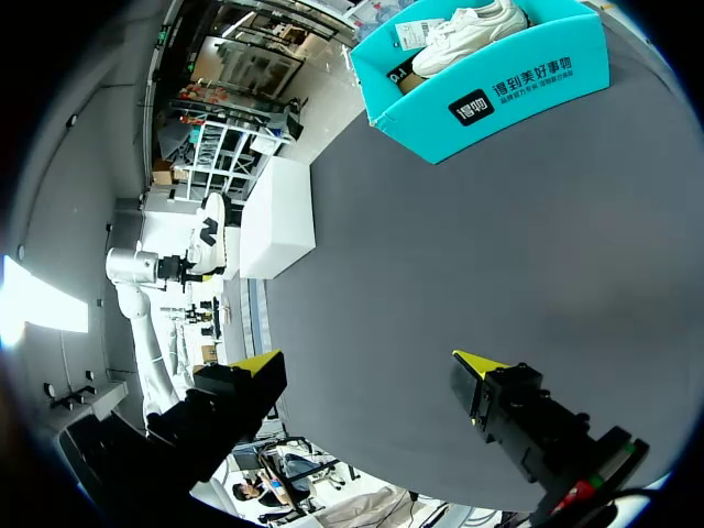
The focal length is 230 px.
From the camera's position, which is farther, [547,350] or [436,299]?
[436,299]

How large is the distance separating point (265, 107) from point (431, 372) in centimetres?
399.1

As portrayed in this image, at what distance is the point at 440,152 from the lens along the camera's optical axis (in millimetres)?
337

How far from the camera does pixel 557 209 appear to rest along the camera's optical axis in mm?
226

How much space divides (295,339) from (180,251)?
4.385m

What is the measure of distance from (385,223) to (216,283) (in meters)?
2.384

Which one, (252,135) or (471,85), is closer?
(471,85)

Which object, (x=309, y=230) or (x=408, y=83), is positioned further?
(x=309, y=230)

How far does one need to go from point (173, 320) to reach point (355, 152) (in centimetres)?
166.3

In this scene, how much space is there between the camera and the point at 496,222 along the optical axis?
29.5 centimetres

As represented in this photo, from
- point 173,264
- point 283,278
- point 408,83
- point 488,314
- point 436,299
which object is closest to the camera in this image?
point 488,314

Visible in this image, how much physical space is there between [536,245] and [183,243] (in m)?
5.074

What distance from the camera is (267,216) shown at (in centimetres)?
58.6

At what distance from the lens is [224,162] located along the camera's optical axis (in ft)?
11.231

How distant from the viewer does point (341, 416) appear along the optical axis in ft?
1.785

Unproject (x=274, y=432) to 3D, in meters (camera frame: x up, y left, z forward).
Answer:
(-1.610, 0.935, 1.741)

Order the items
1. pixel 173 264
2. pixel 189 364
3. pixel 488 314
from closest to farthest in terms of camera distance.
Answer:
pixel 488 314, pixel 173 264, pixel 189 364

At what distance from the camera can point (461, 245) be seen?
33.7 cm

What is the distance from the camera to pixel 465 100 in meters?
0.224

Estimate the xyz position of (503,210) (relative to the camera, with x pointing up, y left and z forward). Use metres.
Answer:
(0.087, -0.195, 0.287)

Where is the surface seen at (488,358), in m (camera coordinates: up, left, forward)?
(-0.129, -0.178, 0.292)

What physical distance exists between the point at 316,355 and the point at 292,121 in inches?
132.33

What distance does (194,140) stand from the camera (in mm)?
2268
